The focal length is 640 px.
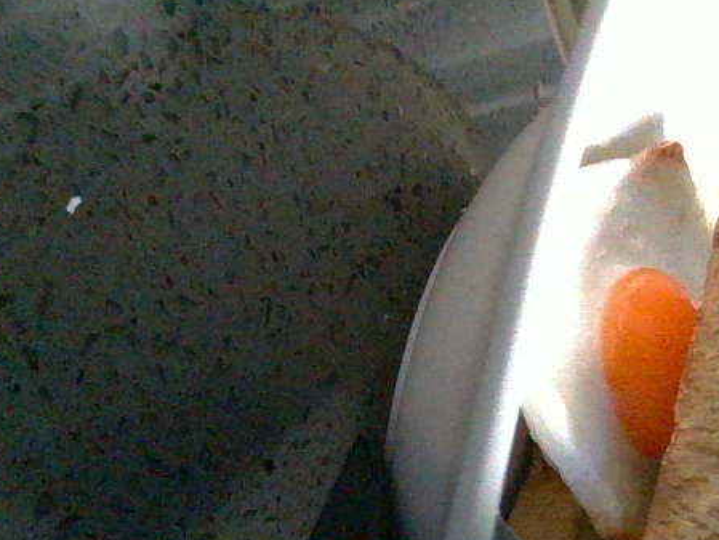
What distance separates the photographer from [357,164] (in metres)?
0.117

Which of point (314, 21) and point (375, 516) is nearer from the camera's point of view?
point (375, 516)

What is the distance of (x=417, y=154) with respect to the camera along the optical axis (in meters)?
0.131

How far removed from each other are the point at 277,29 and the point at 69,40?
0.117 feet

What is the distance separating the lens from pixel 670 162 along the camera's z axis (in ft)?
0.465

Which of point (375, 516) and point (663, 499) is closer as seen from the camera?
point (375, 516)

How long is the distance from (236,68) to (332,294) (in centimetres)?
4.0

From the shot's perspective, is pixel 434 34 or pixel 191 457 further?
pixel 434 34

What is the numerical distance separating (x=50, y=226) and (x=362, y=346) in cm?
6.1

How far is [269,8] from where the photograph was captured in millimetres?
101

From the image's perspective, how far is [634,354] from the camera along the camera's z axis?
0.400 feet

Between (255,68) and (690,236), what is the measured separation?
10.5 centimetres

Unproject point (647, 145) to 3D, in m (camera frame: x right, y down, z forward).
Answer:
(0.064, -0.028, 0.147)

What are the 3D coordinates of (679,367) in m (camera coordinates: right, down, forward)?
(0.061, 0.019, 0.123)

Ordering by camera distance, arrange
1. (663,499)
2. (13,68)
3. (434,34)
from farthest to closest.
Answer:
(434,34) → (663,499) → (13,68)

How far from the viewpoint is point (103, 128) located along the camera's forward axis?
7.9 cm

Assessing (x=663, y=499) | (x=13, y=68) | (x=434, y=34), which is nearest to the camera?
(x=13, y=68)

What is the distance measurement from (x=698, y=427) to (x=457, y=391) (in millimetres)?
61

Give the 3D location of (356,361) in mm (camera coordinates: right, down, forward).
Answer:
(-1, 17, 116)

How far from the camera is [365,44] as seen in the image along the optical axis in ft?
0.390

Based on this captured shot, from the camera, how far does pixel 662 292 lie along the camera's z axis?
130 millimetres

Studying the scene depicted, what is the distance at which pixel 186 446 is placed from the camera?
8.8 cm
